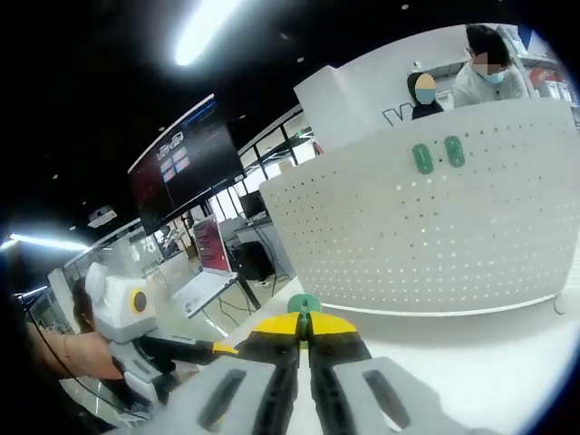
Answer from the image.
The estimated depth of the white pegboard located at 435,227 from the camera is ten inches.
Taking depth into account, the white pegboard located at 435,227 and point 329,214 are eight inches apart.
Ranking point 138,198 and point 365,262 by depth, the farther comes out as point 138,198.
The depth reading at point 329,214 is fifteen inches.
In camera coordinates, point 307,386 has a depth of eleven inches.
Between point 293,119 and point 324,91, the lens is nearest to point 324,91.
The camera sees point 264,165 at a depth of one hundred ninety-two inches.
